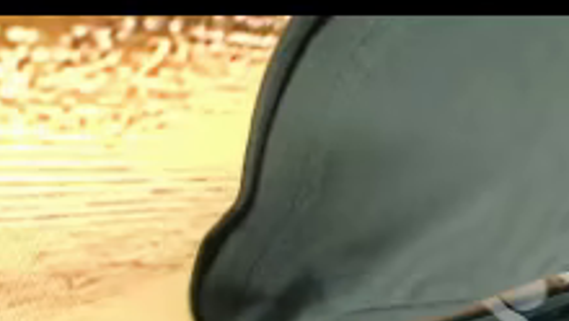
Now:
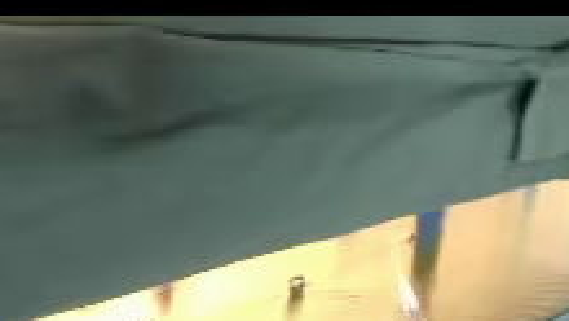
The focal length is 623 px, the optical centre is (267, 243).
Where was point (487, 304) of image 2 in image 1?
out of view
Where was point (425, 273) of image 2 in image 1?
out of view
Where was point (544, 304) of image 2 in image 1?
out of view
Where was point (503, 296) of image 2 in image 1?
out of view
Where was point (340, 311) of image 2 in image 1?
out of view
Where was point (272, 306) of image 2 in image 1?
out of view
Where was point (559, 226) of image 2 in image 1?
out of view
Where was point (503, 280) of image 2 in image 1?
out of view
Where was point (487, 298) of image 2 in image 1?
out of view
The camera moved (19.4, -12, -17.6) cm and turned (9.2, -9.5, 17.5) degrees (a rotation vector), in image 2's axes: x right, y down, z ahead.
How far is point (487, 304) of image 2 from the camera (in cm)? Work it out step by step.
Match in image 1: out of view, so can't triangulate
Estimated depth: about 58.7 cm
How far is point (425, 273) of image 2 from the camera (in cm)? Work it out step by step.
Match in image 1: out of view, so can't triangulate
Estimated depth: about 51.1 cm
